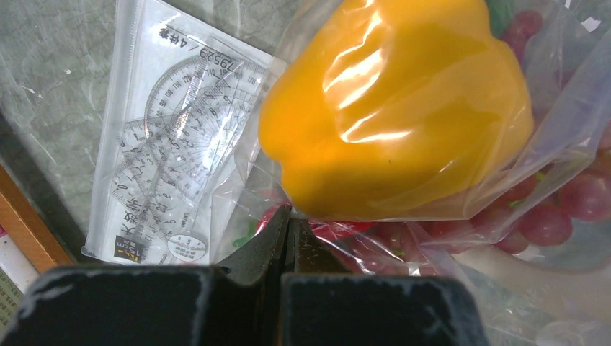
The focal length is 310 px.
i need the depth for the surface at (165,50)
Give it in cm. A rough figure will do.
15
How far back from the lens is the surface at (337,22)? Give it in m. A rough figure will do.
0.09
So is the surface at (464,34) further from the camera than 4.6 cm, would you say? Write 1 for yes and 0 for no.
1
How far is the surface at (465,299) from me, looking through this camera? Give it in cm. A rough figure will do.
3
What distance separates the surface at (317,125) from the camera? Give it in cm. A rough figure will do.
10
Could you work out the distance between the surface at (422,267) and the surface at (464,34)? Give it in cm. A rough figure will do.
11
